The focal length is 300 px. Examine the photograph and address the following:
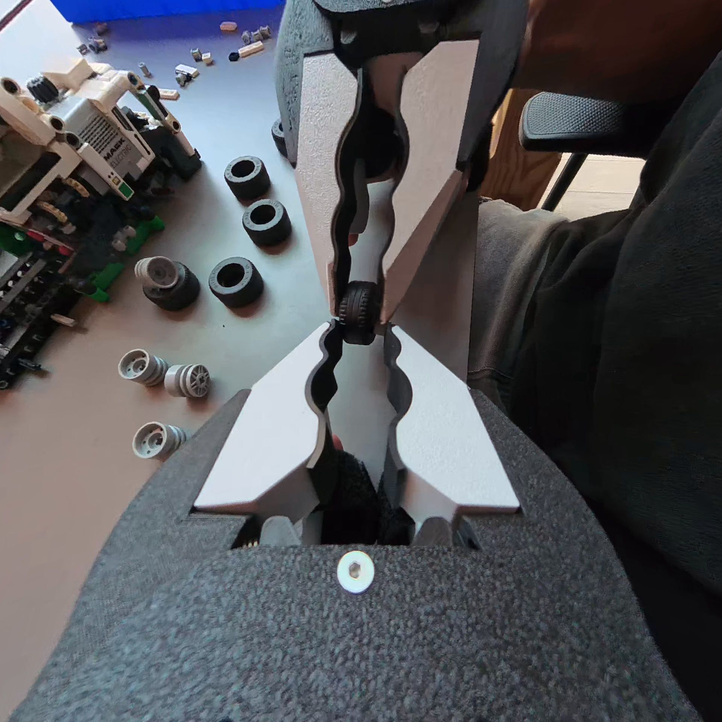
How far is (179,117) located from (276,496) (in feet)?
1.153

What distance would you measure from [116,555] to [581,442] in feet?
0.797

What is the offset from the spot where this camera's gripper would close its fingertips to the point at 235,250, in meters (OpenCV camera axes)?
(-0.086, -0.061, 0.055)

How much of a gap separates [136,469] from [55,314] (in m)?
0.121

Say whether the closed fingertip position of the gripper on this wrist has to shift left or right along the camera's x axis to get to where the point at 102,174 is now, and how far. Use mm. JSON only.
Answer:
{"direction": "left", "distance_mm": 155}

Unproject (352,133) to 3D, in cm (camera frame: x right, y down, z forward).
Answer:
(-0.3, -9.3, 12.4)

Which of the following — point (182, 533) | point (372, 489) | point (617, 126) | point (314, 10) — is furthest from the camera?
point (617, 126)

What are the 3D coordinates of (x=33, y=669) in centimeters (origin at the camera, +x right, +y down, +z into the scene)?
(-14.3, 13.4, 13.2)

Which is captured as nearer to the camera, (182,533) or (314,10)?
(182,533)

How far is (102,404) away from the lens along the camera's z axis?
0.576 ft

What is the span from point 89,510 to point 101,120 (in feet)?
0.726

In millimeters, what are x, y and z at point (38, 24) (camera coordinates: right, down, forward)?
(-394, -412, 370)

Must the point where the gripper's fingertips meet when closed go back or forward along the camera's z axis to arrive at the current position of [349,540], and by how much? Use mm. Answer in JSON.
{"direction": "back", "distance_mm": 55}

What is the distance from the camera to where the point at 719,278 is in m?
0.134

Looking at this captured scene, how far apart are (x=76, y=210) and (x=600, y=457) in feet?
1.135

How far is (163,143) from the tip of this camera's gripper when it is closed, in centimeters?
20.4

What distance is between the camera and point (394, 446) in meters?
0.077

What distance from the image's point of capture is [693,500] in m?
0.140

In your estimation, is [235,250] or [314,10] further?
[235,250]

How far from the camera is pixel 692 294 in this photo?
144 millimetres

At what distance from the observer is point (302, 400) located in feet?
0.297

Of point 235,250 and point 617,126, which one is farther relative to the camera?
point 617,126

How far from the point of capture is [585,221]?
319 millimetres

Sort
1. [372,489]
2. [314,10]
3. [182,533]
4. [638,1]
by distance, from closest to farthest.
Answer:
[182,533] → [372,489] → [314,10] → [638,1]

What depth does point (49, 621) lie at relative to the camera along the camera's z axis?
0.454ft

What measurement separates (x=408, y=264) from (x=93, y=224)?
19.5 centimetres

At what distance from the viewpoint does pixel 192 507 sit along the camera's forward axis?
2.47 inches
